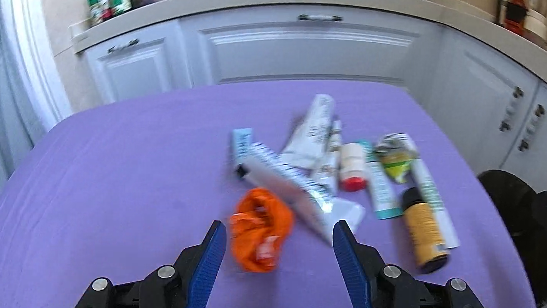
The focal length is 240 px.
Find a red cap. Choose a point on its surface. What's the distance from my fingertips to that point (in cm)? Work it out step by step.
Where the fingertips would meet: pixel (280, 229), depth ≈ 13.1 cm
Red cap: pixel (353, 183), depth ≈ 19.4 cm
Forward = object depth - fingertip depth = 19.4 - 13.1 = 6.3 cm
Right of the fingertips ≈ 6.1 cm
Down from the fingertips ≈ -2.1 cm
Total distance = √(forward² + right² + down²) = √(6.3² + 6.1² + (-2.1)²) = 9.0 cm
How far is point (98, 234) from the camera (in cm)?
17.0
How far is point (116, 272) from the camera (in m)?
0.145
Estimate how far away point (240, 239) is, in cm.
14.6
